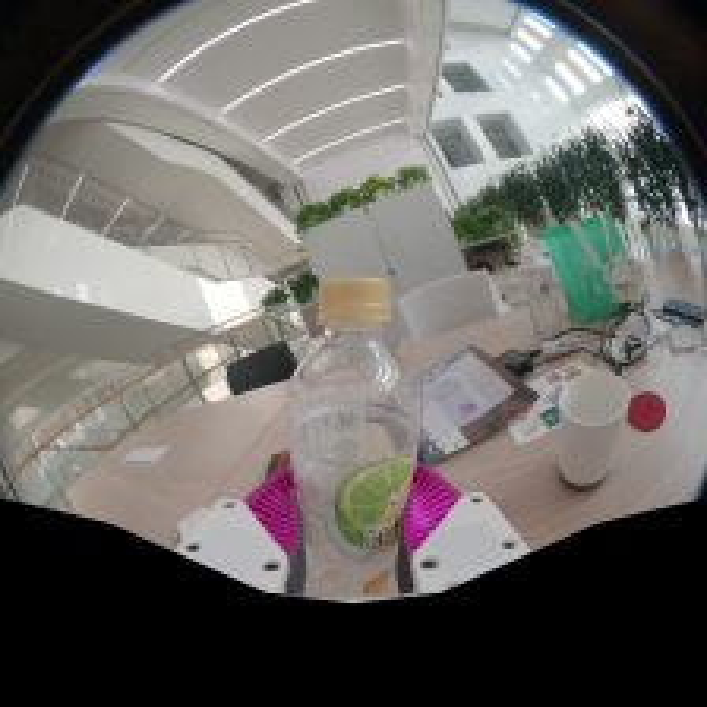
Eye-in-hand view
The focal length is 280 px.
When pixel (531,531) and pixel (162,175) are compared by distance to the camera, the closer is pixel (531,531).
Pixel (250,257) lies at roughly 577 centimetres from the camera.
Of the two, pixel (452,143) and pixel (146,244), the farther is pixel (452,143).
